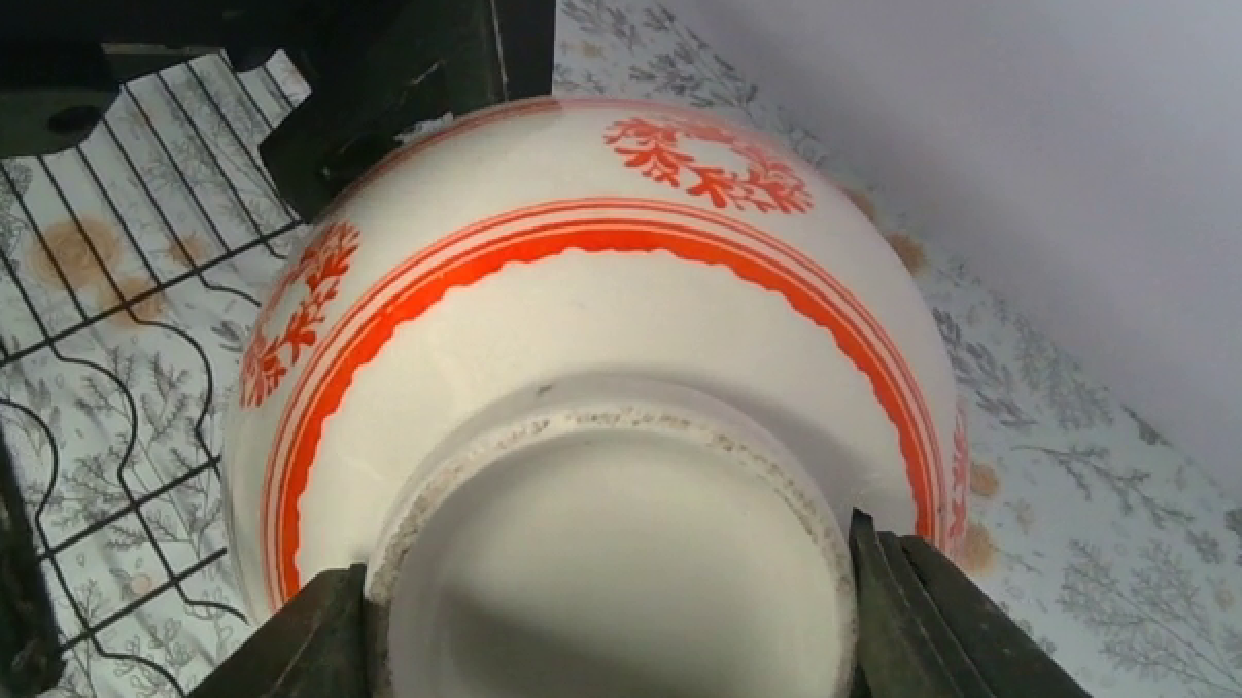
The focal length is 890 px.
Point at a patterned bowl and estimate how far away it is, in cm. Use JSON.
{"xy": [596, 367], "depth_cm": 9.2}
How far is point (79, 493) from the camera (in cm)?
39.5
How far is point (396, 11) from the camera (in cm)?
14.3
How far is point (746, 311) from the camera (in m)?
0.097
